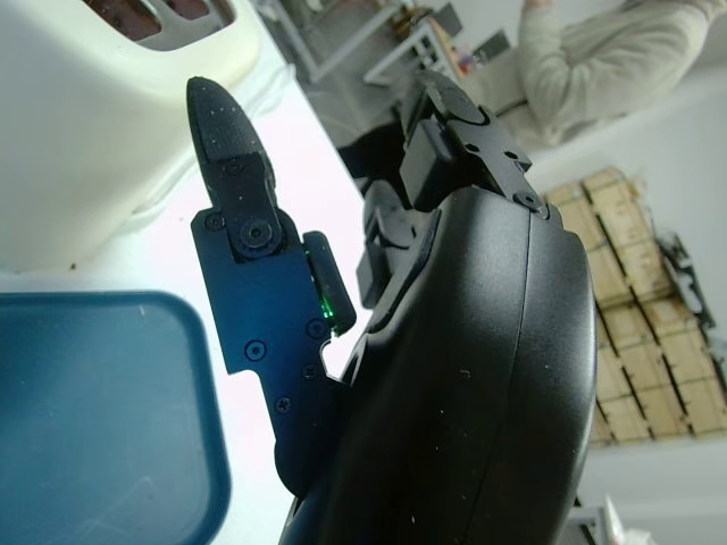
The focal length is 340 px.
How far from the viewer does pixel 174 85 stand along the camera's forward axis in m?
0.116

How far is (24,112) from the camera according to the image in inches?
4.33

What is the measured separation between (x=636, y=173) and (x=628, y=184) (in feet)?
0.363

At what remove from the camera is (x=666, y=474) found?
9.270 ft

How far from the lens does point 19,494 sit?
15.4cm

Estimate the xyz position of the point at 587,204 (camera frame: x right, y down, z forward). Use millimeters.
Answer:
(1991, -539, 2903)

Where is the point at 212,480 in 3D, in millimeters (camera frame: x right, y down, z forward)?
(-93, 141, 225)

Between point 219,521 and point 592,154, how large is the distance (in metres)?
3.589

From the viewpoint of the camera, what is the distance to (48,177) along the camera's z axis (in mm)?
135

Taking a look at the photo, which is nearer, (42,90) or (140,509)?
(42,90)

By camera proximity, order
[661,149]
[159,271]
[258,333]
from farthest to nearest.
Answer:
1. [661,149]
2. [159,271]
3. [258,333]

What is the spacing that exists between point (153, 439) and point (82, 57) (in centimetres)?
20.5

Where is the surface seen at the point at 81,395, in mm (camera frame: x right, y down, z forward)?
(-152, 71, 188)

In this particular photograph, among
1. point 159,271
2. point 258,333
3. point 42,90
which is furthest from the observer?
point 159,271

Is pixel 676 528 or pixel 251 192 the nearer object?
pixel 251 192

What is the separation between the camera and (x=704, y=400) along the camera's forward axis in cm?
264.2

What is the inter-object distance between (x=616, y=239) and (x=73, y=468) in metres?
3.553

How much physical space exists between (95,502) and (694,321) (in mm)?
3764

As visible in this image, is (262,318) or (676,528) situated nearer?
(262,318)

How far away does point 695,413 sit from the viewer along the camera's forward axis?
8.791 feet

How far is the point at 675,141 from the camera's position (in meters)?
2.626

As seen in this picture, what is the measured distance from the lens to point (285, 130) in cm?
45.5

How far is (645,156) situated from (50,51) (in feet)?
12.082
